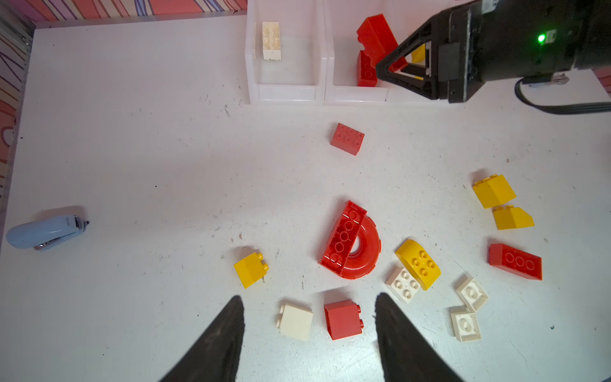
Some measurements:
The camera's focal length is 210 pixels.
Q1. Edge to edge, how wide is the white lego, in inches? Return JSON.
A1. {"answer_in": 1.7}

